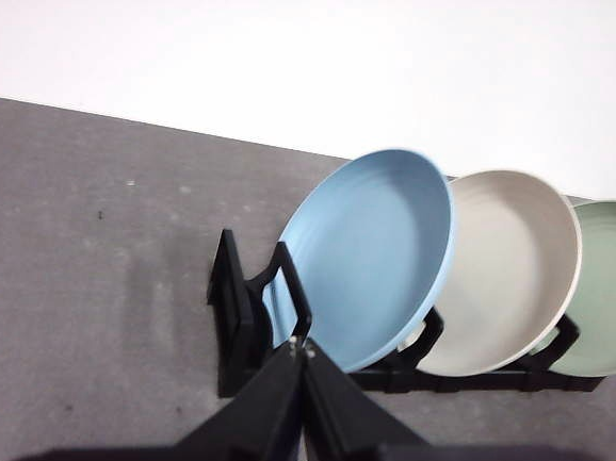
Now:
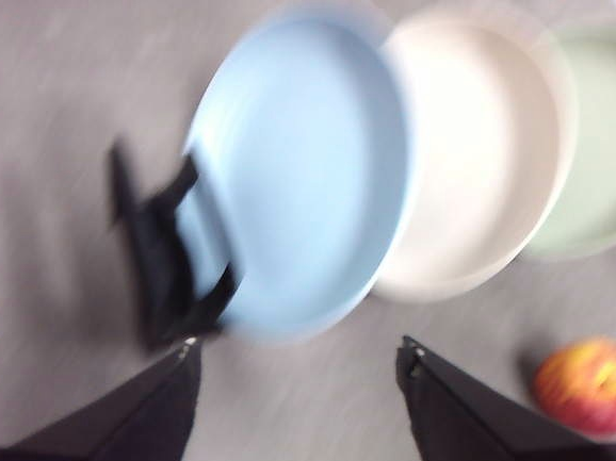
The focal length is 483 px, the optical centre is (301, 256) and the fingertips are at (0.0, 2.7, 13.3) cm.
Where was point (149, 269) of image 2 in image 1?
[243, 316]
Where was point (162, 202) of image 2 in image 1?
[252, 283]
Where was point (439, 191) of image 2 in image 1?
[476, 296]
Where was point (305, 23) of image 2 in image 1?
[376, 161]
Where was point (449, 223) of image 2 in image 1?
[484, 323]
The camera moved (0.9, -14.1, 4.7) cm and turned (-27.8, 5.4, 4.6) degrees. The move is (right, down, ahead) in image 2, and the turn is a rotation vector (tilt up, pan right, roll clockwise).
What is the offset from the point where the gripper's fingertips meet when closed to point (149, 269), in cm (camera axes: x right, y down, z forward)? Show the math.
Same point in image 1: (243, 316)
Lens distortion: small
With the camera's turn undone = (243, 316) rotated by (27.8, -5.4, -4.6) degrees = (186, 79)
Parallax in y = 79 - 269 = -190 px
Pixels from centre = 79 - 256 = -177 px
Depth = (focal length * move down - pixels from centre * move ahead) / parallax = (483 * (-14.1) - (-177) * 4.7) / (-190) = (-6810.3 - (-831.9)) / (-190) = -5978.4 / (-190) = 31.5 cm
Right of the camera = (x - centre x) * depth / focal length = (149 - 301) * 31.5 / 483 = -9.9 cm
Down from the camera = (y - centre y) * depth / focal length = (269 - 256) * 31.5 / 483 = 0.8 cm
From the fingertips = (right, down, depth) - fingertips = (-9.9, 0.8, 31.5) - (0.0, 2.7, 13.3) = (-9.9, -1.9, 18.2) cm
Between the fingers? no
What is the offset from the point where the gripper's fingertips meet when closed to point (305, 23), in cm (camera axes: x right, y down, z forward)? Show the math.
Same point in image 1: (376, 161)
Lens distortion: small
With the camera's turn undone = (376, 161) rotated by (27.8, -5.4, -4.6) degrees = (322, -137)
Parallax in y = -137 - 23 = -160 px
Pixels from centre = -137 - 256 = -393 px
Depth = (focal length * move down - pixels from centre * move ahead) / parallax = (483 * (-14.1) - (-393) * 4.7) / (-160) = (-6810.3 - (-1847.1)) / (-160) = -4963.2 / (-160) = 31.0 cm
Right of the camera: about 0.3 cm
Down from the camera: about -14.8 cm
From the fingertips = (right, down, depth) - fingertips = (0.3, -14.8, 31.0) - (0.0, 2.7, 13.3) = (0.3, -17.5, 17.7) cm
Between the fingers? no
